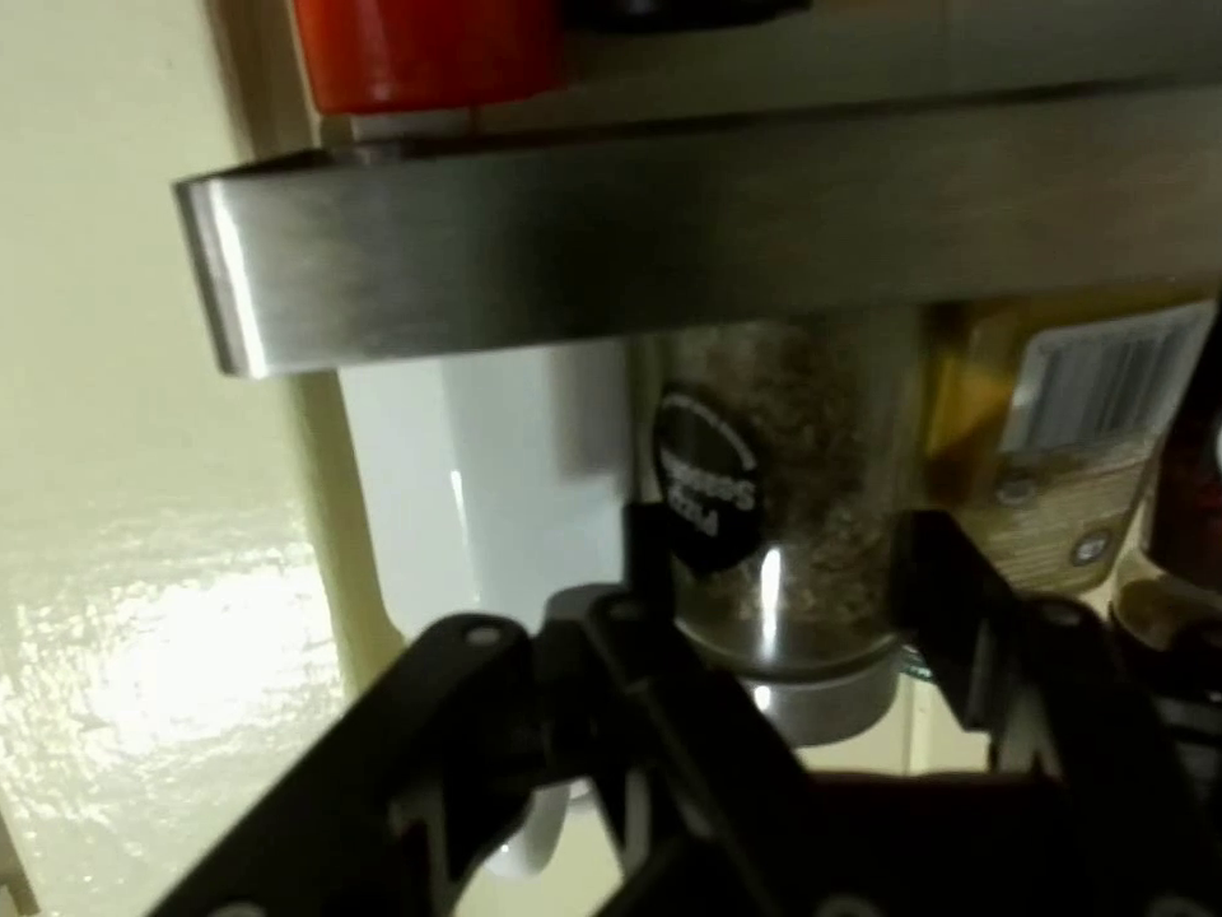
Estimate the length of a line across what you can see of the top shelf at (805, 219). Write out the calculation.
Real size ≈ 2.3 cm
Opposite edges: (796, 124), (815, 310)
Size in the image = √((815 − 796)² + (310 − 124)²) = 187 px
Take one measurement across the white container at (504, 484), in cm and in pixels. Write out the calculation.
Real size ≈ 4.8 cm
Opposite edges: (367, 508), (631, 479)
Size in the image = √((631 − 367)² + (508 − 479)²) = 266 px
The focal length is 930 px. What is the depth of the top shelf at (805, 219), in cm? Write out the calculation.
Distance = focal length × real size / size in the image = 930 × 2.3 / 187 = 11.4 cm
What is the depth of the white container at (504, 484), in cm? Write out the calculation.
Distance = focal length × real size / size in the image = 930 × 4.8 / 266 = 16.8 cm
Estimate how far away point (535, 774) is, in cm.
11.9
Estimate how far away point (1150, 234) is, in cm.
12.6
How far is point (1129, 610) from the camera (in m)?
0.190
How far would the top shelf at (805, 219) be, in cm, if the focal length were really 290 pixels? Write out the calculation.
Distance = focal length × real size / size in the image = 290 × 2.3 / 187 = 3.6 cm
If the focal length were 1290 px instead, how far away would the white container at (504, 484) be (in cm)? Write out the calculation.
Distance = focal length × real size / size in the image = 1290 × 4.8 / 266 = 23.3 cm
